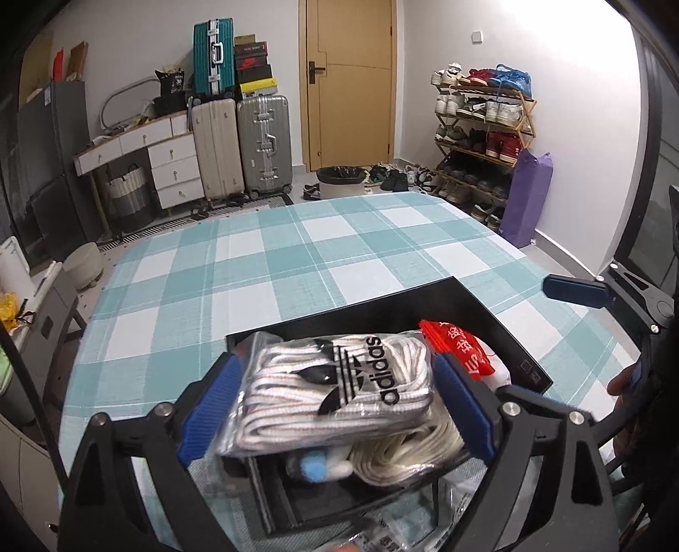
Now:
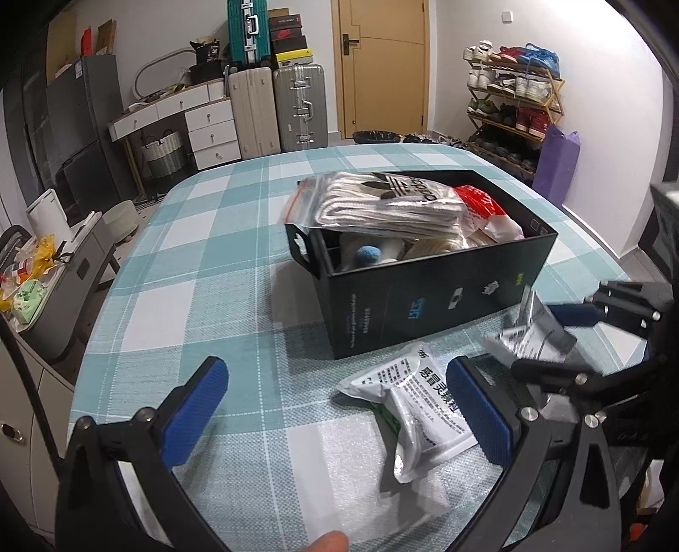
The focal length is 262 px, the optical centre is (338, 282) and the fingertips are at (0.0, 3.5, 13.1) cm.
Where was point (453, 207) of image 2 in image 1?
[422, 403]
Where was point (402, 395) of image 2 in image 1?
out of view
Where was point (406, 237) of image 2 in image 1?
[359, 439]
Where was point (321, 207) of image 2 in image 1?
[242, 424]
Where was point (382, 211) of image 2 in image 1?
[324, 423]
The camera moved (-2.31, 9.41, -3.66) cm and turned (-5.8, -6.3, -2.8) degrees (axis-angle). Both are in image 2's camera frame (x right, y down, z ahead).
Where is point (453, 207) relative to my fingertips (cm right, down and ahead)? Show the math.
In image 1: (422, 403)
Lens distortion: too large to triangulate
Depth: about 14.7 cm
Right of the camera: about 7.2 cm
Down from the camera: about -4.7 cm
Offset = (right, down, depth) - fingertips = (7.2, -4.7, 14.7) - (0.0, 3.5, 13.1) = (7.2, -8.2, 1.6) cm
Would closing now pinch that exact spot? no
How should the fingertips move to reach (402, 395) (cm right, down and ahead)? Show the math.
In image 1: out of view, so can't triangulate
Depth: about 13.1 cm
Right of the camera: about 3.5 cm
Down from the camera: about 6.2 cm
Offset = (right, down, depth) - fingertips = (3.5, 6.2, 13.1) - (0.0, 3.5, 13.1) = (3.5, 2.7, 0.0) cm
Would closing now pinch that exact spot? no
